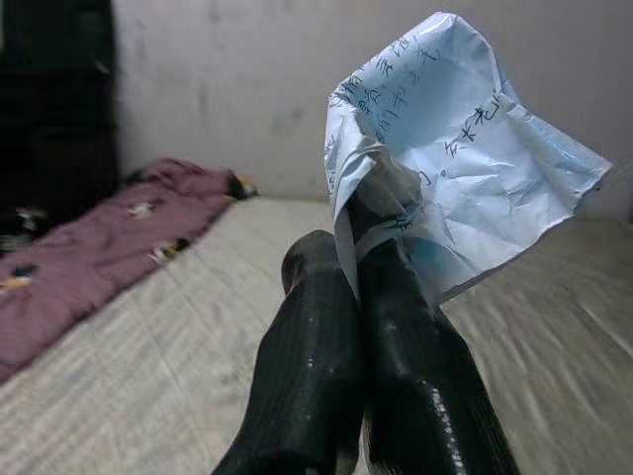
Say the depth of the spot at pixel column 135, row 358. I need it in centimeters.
Estimated at 68 cm.

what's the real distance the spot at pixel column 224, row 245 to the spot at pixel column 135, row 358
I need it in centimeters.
I'd say 45 cm.

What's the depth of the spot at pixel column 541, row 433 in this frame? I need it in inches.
The spot at pixel column 541, row 433 sits about 21 in away.

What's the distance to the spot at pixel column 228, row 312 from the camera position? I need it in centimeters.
About 80 cm from the camera.

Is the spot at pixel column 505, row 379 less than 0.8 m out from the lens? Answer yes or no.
yes

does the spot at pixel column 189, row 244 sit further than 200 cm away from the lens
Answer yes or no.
no

